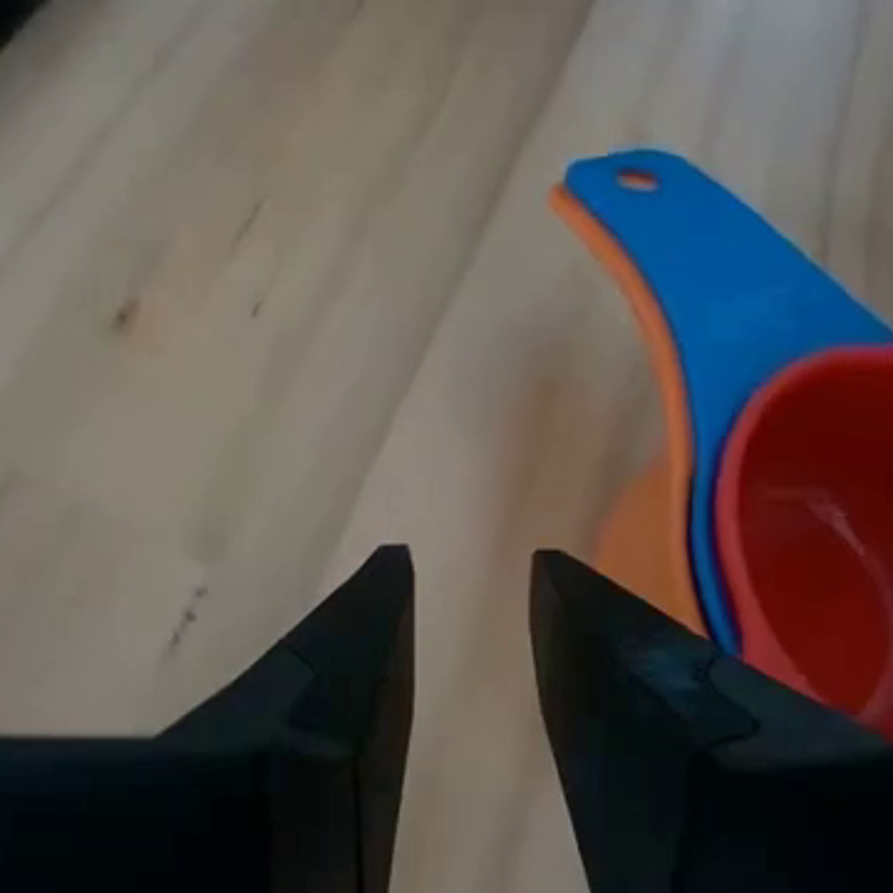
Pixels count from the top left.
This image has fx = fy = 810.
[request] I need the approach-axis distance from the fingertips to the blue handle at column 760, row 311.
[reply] Roughly 4.7 cm.
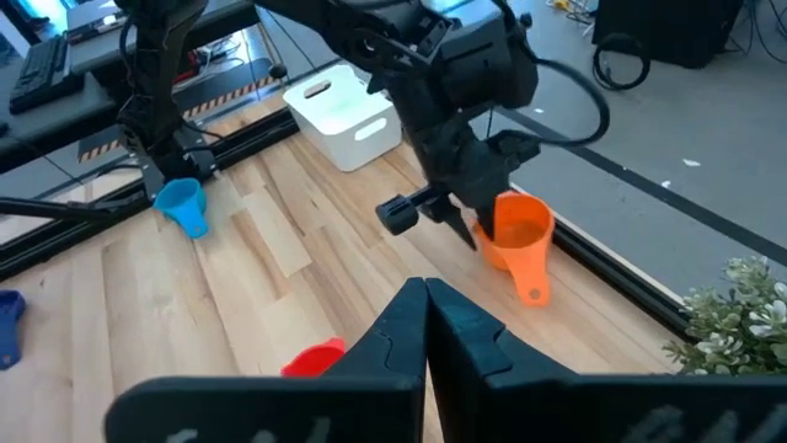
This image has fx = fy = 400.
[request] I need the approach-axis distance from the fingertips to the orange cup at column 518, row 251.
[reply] Roughly 27.6 cm.
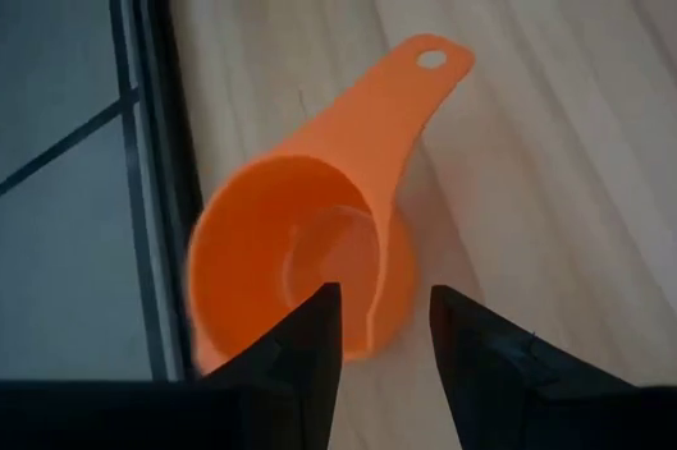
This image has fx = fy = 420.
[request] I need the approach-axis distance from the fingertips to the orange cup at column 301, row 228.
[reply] Roughly 7.3 cm.
